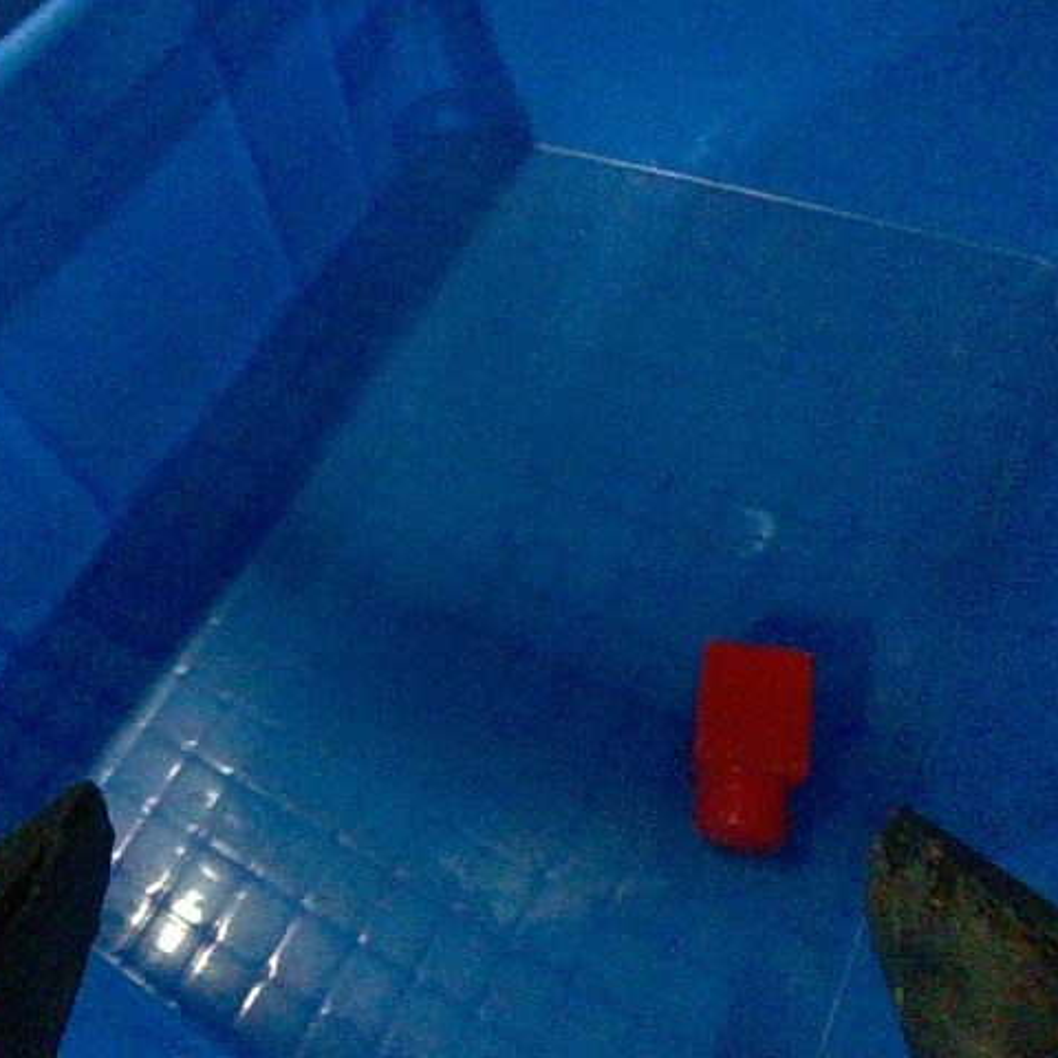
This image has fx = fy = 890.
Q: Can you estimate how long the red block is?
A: The span of the red block along its longest direction is 6.1 centimeters.
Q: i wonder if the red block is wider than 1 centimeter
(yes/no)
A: yes
